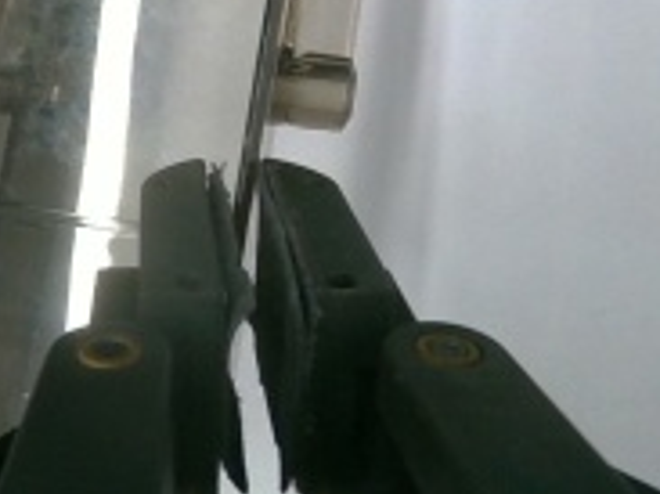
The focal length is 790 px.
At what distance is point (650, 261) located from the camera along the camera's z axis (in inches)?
7.83

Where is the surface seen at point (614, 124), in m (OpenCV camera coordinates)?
(0.065, -0.029, 0.200)

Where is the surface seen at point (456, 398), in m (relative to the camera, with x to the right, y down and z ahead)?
(0.010, 0.013, 0.071)

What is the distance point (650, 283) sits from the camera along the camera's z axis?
199 millimetres

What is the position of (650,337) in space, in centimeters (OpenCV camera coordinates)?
(7.0, 2.0, 19.8)

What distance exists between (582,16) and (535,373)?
0.086 m

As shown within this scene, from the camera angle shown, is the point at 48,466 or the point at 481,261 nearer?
the point at 48,466

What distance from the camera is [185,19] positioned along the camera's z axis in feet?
0.646

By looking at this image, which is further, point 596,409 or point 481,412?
point 596,409

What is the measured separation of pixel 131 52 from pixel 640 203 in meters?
0.127

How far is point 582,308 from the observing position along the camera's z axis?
0.198 meters

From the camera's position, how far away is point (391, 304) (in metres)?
0.082

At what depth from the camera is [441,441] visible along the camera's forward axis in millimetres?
67

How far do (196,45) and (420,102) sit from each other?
58 millimetres

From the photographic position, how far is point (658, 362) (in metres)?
0.198

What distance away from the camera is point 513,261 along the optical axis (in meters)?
0.198

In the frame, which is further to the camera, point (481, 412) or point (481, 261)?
point (481, 261)

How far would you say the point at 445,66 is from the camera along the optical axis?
0.199 meters

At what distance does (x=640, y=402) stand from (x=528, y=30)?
8.9 centimetres

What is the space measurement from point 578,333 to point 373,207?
0.177ft

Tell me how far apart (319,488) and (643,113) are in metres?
0.148
